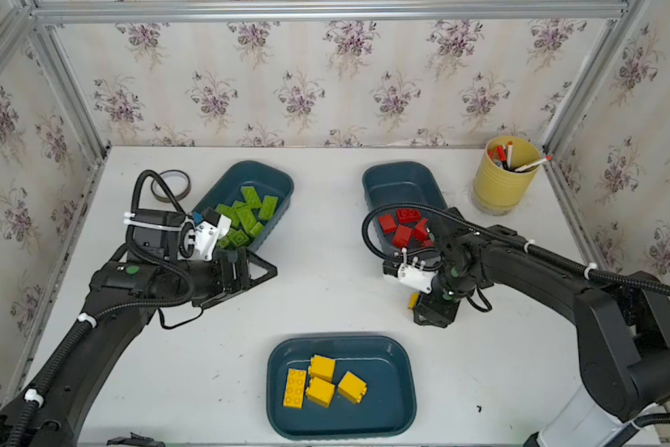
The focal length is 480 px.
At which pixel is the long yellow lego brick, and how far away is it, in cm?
(295, 381), 84.7 cm
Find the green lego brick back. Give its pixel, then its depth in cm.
(249, 193), 112.2 cm
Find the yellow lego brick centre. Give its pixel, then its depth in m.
(321, 366), 0.851 m
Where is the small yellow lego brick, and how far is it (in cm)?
(320, 391), 82.2 cm
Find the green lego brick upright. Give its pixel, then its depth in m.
(266, 210), 1.095 m
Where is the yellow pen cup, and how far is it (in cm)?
(496, 187), 102.5 cm
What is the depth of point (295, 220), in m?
1.102
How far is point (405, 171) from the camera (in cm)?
111.9
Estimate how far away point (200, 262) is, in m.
0.715
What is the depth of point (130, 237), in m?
0.642
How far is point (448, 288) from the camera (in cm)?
79.1
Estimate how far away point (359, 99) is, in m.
1.179
